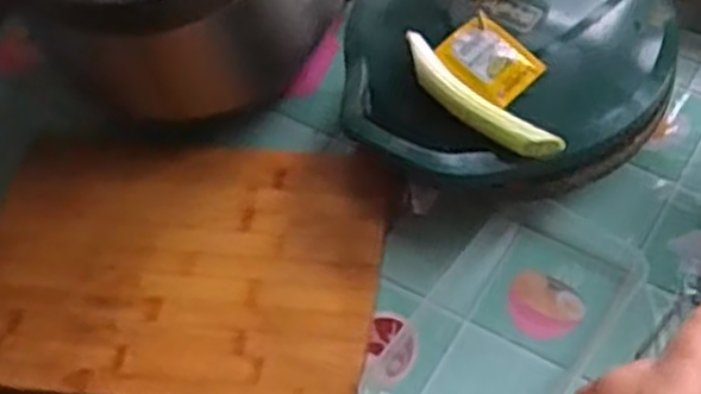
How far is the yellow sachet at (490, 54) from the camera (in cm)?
72.1
